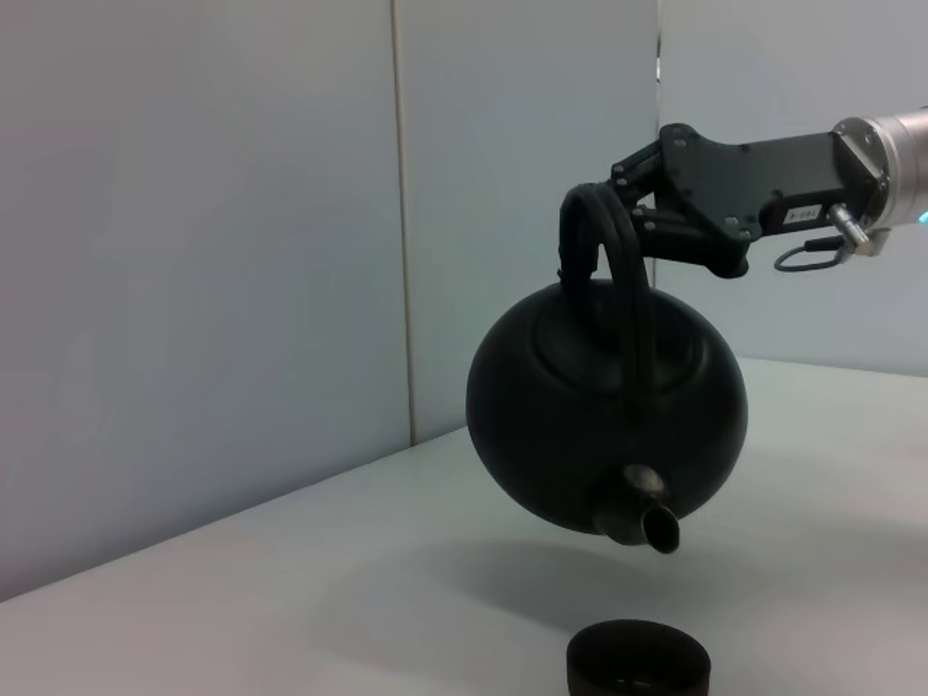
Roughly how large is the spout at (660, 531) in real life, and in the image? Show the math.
Physical size ~ 1.6 cm
Opposite edges: (660, 506), (660, 551)
Size in the image = 551 - 506 = 45 px
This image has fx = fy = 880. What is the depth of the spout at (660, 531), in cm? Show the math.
Depth = focal length * physical size / size in the image = 880 * 1.6 / 45 = 31.3 cm
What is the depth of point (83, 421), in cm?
47.0
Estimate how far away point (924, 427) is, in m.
0.66
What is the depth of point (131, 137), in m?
0.47
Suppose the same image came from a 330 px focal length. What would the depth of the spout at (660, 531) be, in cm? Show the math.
Depth = focal length * physical size / size in the image = 330 * 1.6 / 45 = 11.7 cm
